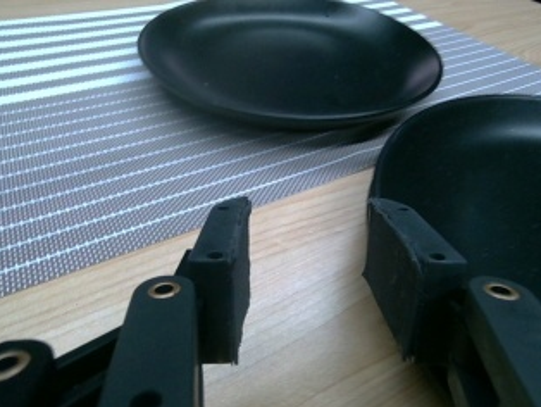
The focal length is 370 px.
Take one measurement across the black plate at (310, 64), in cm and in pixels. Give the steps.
True size ~ 19.7 cm
Edge pixels: (145, 63), (440, 63)
Size in the image = 440 - 145 = 295 px
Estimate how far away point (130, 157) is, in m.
0.204
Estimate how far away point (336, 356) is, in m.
0.137
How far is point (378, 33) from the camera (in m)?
0.310
